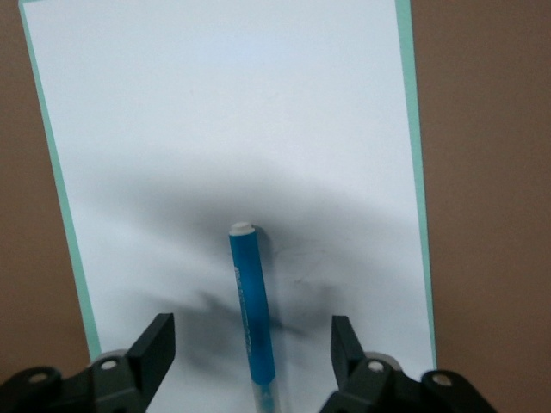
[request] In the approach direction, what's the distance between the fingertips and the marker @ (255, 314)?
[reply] around 31 mm
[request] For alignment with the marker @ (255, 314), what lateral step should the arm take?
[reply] left by 2 mm
